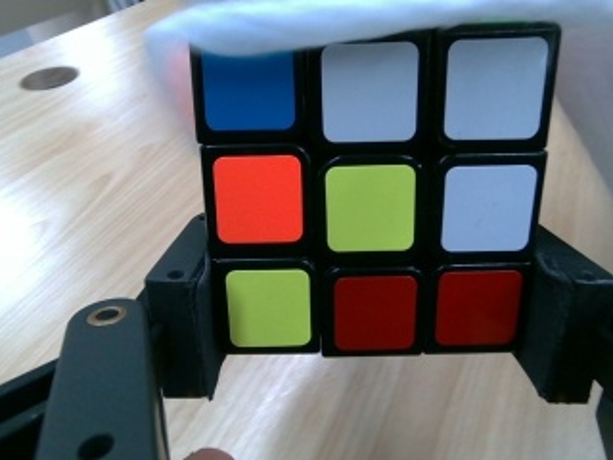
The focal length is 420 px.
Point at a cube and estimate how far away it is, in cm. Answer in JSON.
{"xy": [370, 192], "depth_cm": 7.7}
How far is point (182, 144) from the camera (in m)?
0.293
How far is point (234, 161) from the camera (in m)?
0.076
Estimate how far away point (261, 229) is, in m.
0.079
